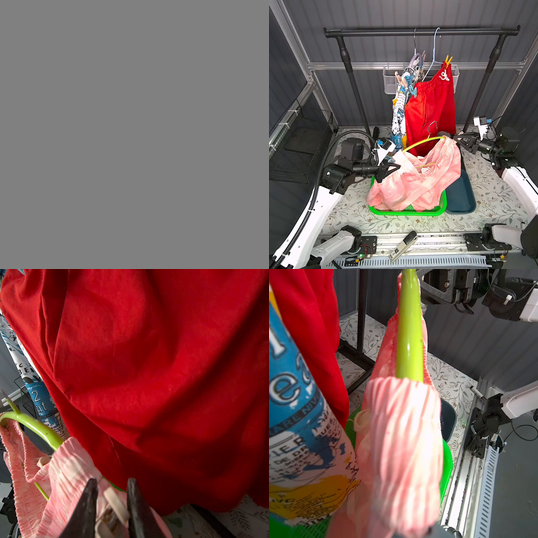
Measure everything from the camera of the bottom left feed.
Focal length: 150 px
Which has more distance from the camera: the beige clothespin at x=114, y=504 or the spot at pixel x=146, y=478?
It would be the spot at pixel x=146, y=478.

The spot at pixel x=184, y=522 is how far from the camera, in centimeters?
I'd estimate 37.0 centimeters.

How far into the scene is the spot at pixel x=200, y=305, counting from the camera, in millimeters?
Estimated at 163 millimeters.

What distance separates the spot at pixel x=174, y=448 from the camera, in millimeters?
The camera is 253 millimeters from the spot at pixel x=174, y=448.

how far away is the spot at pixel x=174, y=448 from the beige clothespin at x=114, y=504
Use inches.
Around 7.5 inches, point to point.

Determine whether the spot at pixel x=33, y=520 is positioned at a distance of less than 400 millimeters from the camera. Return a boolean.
true

